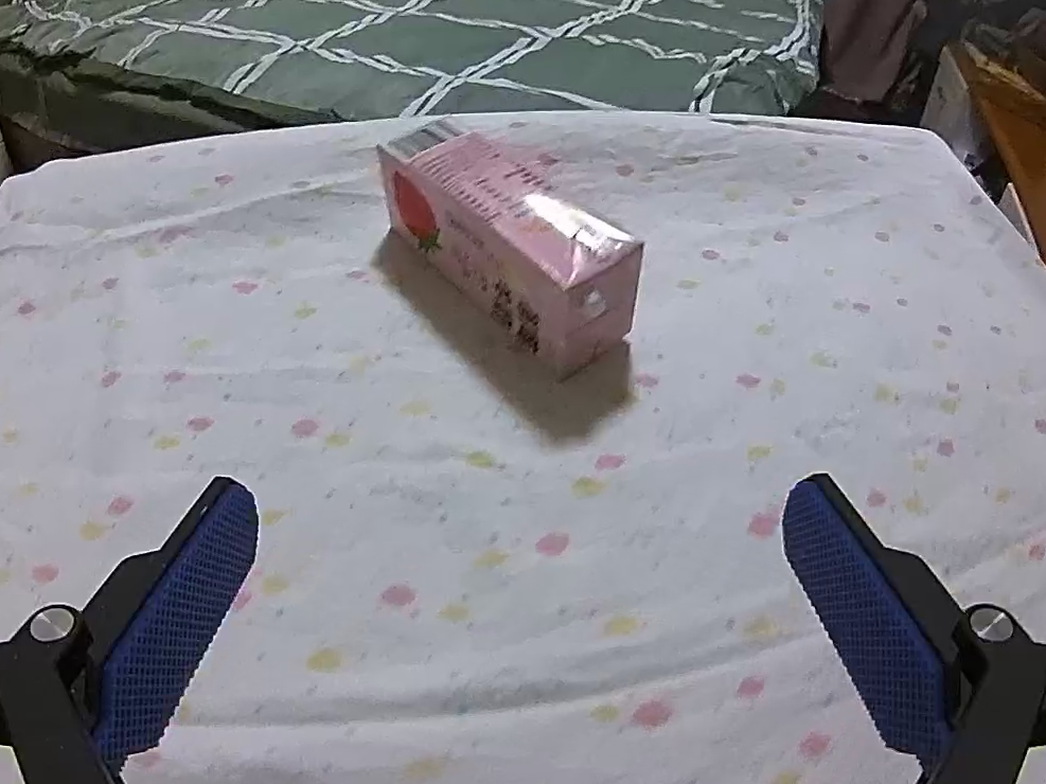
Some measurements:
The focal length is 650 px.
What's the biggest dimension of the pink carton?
0.127 m.

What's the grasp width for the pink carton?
0.057 m.

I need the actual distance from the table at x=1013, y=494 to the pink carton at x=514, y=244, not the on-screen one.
0.230 m.

